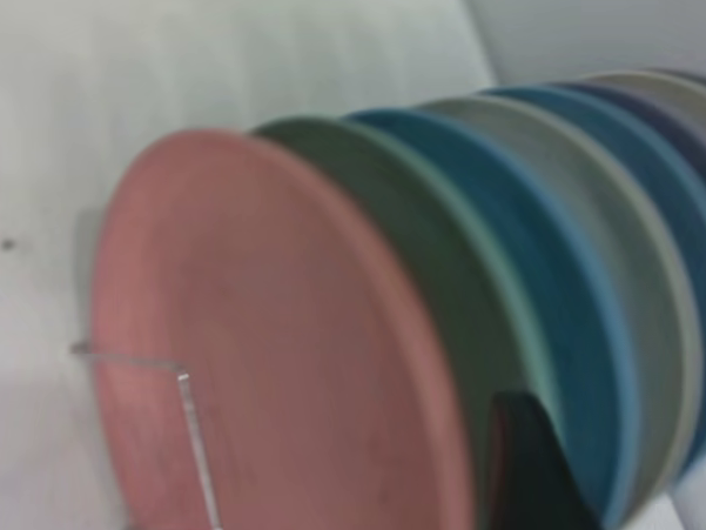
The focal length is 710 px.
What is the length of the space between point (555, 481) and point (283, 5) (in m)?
0.37

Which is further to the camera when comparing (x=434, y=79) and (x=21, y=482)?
(x=434, y=79)

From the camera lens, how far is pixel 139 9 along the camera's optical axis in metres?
0.36

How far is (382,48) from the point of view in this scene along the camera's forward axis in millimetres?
448

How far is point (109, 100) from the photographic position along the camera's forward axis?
344 mm

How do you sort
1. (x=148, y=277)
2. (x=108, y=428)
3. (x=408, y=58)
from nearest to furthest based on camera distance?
(x=148, y=277), (x=108, y=428), (x=408, y=58)

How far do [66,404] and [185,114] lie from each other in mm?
152

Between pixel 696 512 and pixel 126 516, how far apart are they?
1.359 feet

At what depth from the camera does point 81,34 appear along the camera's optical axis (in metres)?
0.34

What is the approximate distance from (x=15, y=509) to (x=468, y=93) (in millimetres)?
362

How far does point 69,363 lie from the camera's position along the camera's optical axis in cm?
31.9

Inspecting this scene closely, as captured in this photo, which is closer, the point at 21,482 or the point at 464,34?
the point at 21,482

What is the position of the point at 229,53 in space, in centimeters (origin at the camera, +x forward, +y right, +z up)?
(38.5, -6.6, 11.4)

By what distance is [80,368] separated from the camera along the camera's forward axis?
12.65 inches

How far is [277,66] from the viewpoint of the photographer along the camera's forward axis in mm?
402

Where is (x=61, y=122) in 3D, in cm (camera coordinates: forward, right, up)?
(33.0, -13.4, 6.5)

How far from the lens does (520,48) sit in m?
0.49
